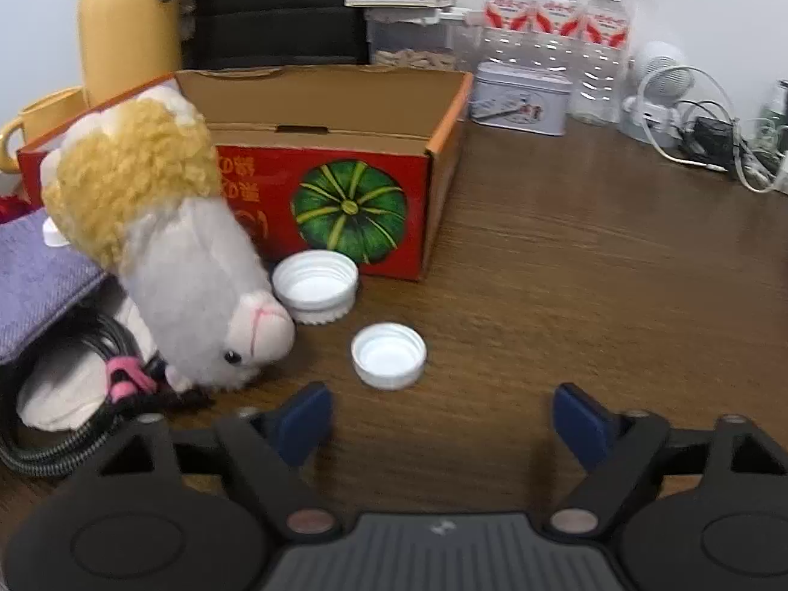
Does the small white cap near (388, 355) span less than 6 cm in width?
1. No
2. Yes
2. Yes
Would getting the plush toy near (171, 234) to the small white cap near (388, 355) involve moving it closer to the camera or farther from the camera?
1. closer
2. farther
2. farther
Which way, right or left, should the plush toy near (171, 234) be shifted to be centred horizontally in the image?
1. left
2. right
2. right
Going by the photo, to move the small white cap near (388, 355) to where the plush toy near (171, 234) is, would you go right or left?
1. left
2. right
1. left
